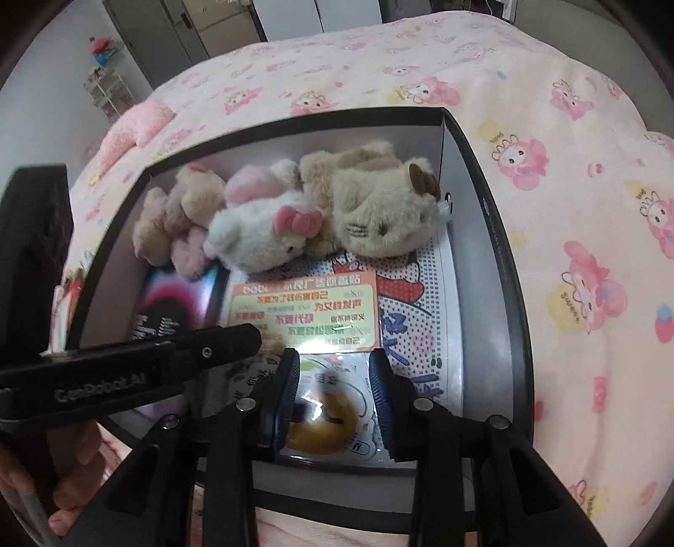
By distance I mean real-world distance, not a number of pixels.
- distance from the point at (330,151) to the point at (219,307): 0.153 m
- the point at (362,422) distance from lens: 0.133 m
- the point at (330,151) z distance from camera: 0.190 m
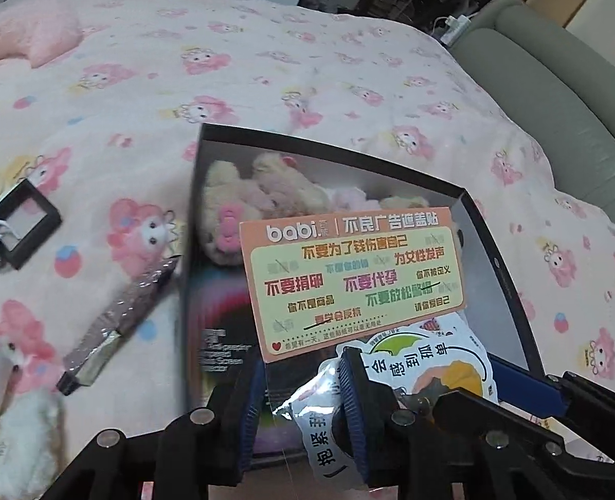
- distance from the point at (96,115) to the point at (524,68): 1.244 m
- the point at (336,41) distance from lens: 0.758 m
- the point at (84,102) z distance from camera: 0.312 m
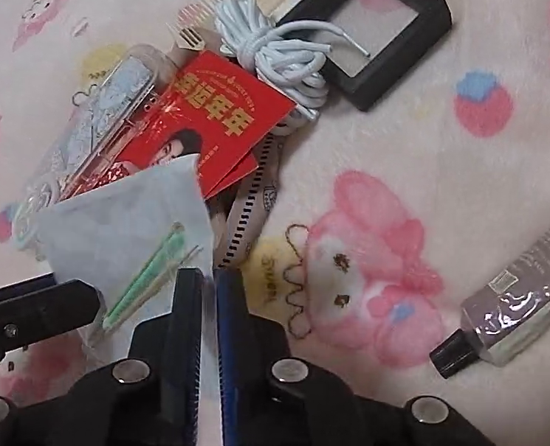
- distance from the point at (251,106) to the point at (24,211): 0.170 m
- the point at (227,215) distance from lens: 0.210 m
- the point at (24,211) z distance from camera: 0.267 m
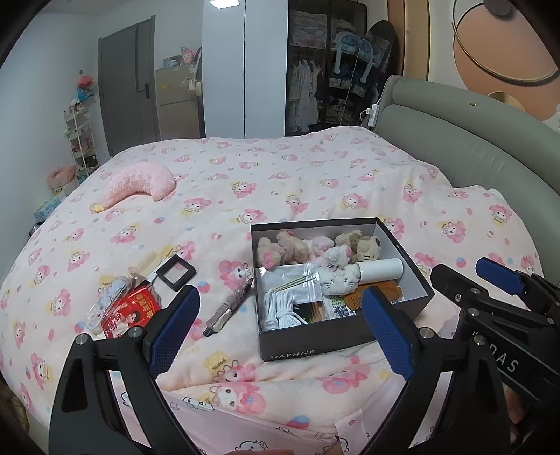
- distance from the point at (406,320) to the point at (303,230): 0.386 m
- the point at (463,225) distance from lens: 0.448 m
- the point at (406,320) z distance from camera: 0.073 m
